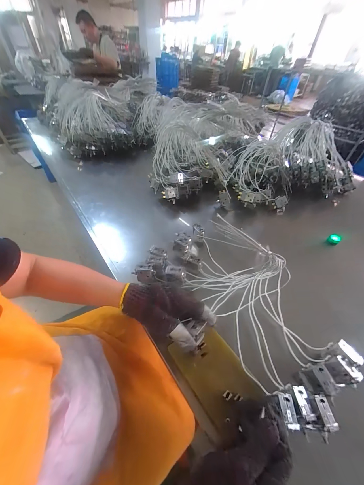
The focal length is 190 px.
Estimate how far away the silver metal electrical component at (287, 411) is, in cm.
27.2
